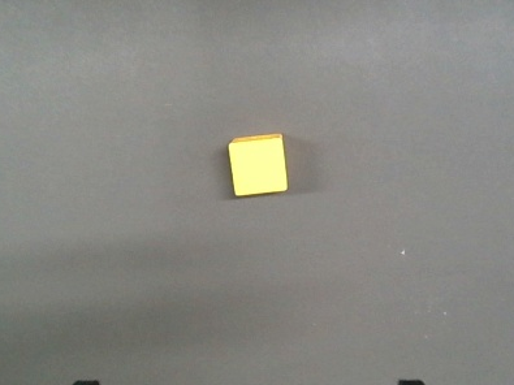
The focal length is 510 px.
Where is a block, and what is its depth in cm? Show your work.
Position in the image: (257, 156)
Opposite edges: (254, 135), (261, 192)
Size in the image = √((261 - 254)² + (192 - 135)²) = 57 px
Physical size ≈ 5.4 cm
Depth = focal length × physical size / size in the image = 510 × 5.4 / 57 = 48.3 cm
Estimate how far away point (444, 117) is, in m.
0.51
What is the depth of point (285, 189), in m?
0.49
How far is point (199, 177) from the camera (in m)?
0.52
